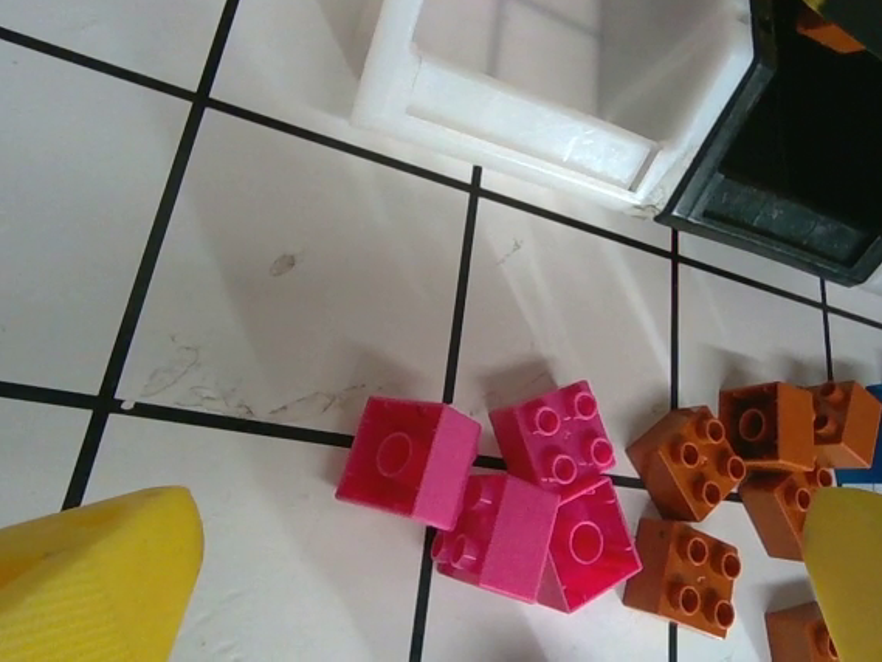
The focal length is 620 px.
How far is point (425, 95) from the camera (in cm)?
19.2
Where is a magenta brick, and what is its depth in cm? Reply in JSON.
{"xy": [413, 453], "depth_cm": 17.2}
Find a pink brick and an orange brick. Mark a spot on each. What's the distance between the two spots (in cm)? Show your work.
Pink brick: pixel (554, 444), depth ≈ 20.2 cm
Orange brick: pixel (685, 580), depth ≈ 21.1 cm
Offset in the image plane ≈ 6.8 cm
Depth offset = 21.1 - 20.2 = 0.9 cm
Total distance = √(offset in the image plane² + depth offset²) = √(6.8² + 0.9²) = 6.9 cm
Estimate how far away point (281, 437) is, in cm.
18.4
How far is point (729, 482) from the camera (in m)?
0.23
